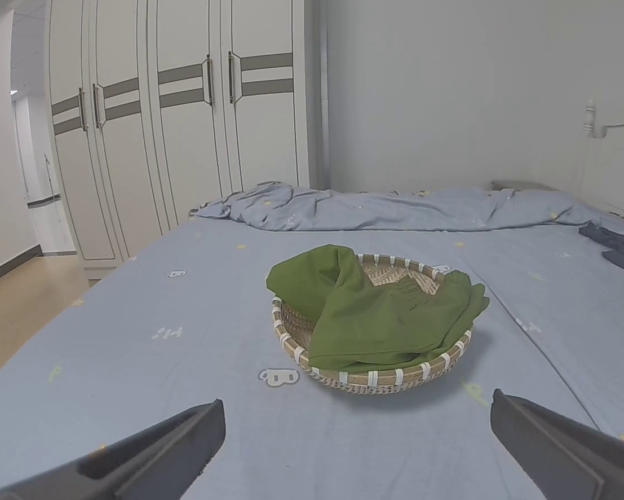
The 3D distance between the spot at pixel <485, 34> and the spot at pixel <154, 35> comes to 195 cm.
The spot at pixel <274, 54> and the spot at pixel <177, 91> sit about 51 cm from each other.
From the camera's viewpoint, the farther of the spot at pixel <274, 54> and the spot at pixel <423, 126> is the spot at pixel <423, 126>.
Between the spot at pixel <284, 68> and the spot at pixel <423, 126>, the distance is 98 cm.
Looking at the spot at pixel <177, 91> and the spot at pixel <123, 206>, what sits nearer the lens is the spot at pixel <177, 91>.
